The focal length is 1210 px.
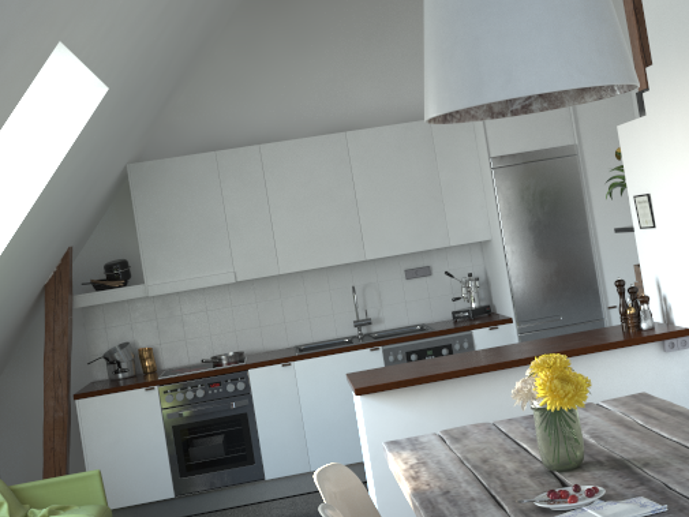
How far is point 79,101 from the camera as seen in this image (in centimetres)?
632

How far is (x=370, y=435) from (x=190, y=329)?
322 centimetres

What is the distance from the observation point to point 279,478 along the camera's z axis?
817cm

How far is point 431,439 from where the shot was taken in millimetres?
4833

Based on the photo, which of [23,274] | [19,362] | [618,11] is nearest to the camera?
[23,274]

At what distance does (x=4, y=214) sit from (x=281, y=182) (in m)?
2.47

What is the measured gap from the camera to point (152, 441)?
26.5 ft

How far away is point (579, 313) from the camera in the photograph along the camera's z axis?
8.19m

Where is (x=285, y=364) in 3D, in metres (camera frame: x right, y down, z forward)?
(-0.38, 0.70, 8.10)

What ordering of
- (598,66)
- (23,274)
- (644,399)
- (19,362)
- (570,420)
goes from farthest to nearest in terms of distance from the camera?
1. (19,362)
2. (23,274)
3. (644,399)
4. (570,420)
5. (598,66)

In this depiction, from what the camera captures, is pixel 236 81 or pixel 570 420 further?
pixel 236 81

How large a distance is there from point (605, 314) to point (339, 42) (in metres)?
2.77

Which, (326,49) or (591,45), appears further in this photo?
(326,49)

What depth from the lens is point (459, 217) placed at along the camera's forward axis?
8.46 metres

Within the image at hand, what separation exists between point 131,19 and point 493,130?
10.1 feet

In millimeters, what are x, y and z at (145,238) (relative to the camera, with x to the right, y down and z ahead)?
(-1339, -144, 8337)

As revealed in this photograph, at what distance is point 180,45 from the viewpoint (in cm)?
755

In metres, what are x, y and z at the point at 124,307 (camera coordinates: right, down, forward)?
(-1.55, 0.34, 8.79)

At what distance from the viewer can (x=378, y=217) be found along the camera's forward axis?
8.42m

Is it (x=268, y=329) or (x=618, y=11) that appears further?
(x=268, y=329)

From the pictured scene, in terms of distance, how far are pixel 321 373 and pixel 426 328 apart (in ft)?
2.93

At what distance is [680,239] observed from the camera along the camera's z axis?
5.81 m

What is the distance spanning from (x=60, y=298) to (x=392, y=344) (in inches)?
86.7
